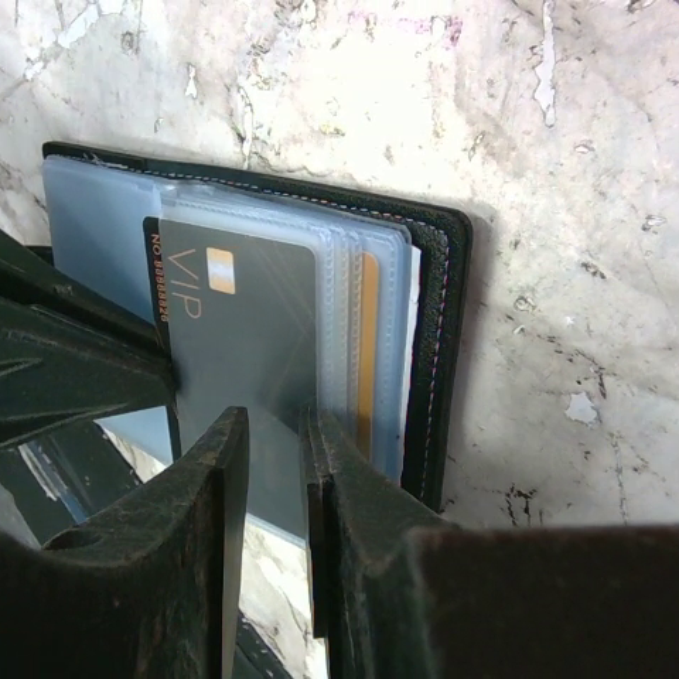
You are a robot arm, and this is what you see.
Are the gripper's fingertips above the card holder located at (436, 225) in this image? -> No
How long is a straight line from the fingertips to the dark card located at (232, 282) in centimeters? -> 3.5 cm
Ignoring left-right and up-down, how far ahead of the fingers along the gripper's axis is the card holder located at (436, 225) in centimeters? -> 1.4 cm
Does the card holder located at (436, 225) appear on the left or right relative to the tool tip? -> Right
